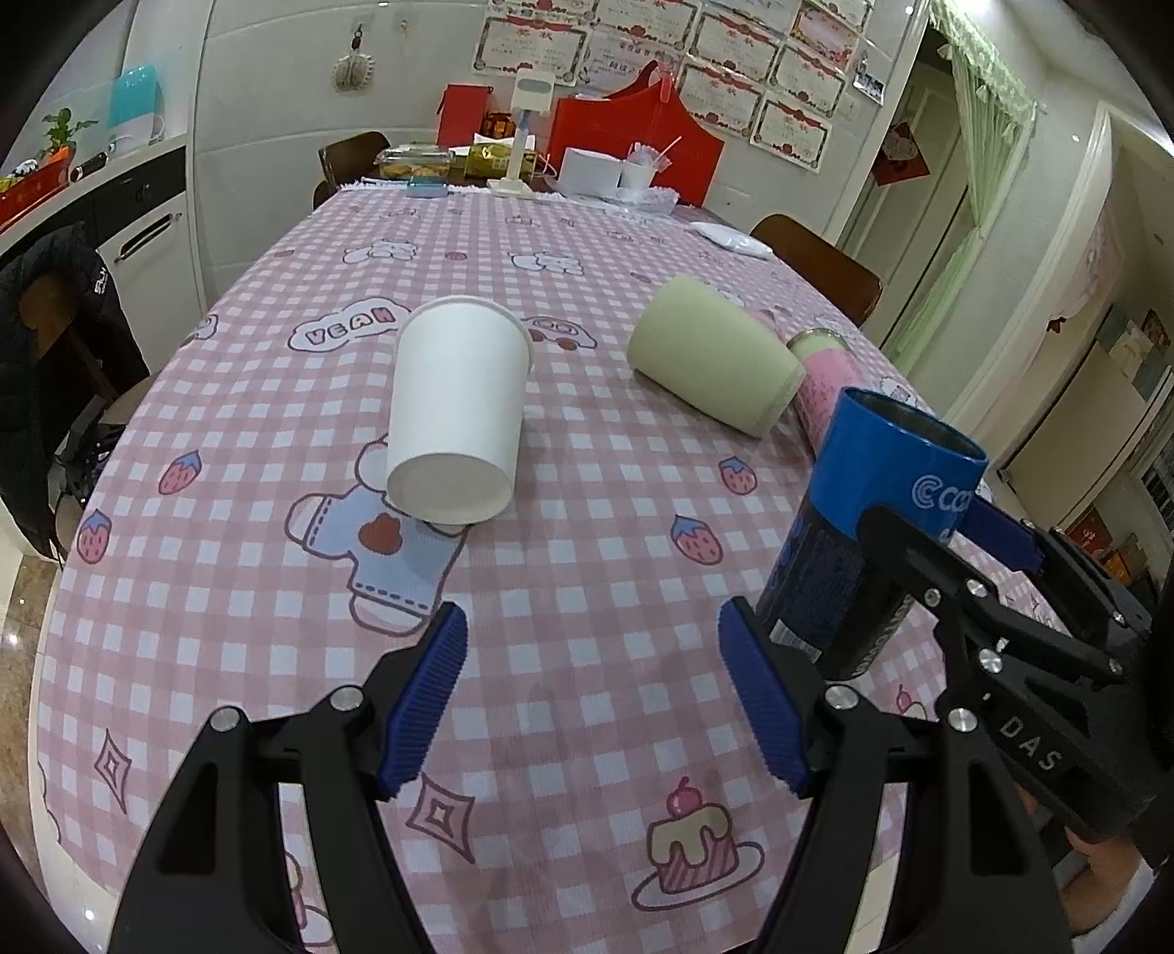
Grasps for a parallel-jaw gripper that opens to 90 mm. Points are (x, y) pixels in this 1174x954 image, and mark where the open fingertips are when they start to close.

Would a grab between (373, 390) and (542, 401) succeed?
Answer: Yes

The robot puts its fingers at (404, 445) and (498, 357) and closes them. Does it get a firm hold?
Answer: No

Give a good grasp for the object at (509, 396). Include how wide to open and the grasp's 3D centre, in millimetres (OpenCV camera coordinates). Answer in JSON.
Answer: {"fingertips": [[368, 405], [545, 412]], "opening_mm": 81, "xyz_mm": [-59, -37, 192]}

